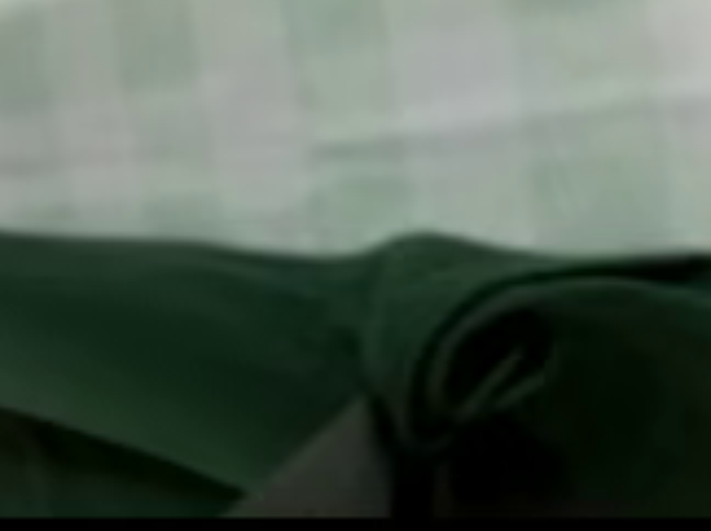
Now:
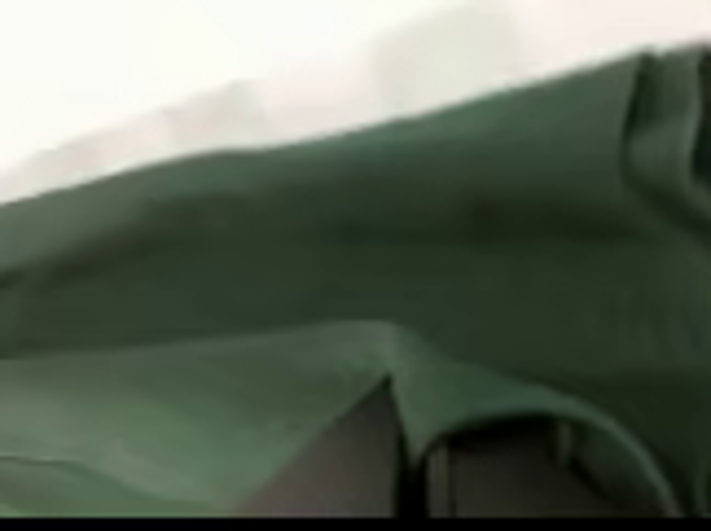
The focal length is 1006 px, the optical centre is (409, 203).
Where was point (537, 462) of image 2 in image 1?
on the gripper
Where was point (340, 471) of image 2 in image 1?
on the gripper
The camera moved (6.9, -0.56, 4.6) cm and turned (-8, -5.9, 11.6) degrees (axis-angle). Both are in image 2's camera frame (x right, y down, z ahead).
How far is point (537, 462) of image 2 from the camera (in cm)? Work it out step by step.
Match in image 1: it moves with the camera, so can't triangulate
Depth by eye: about 14.9 cm
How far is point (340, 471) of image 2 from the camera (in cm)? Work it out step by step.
Match in image 1: it moves with the camera, so can't triangulate
Depth by eye: about 14.5 cm
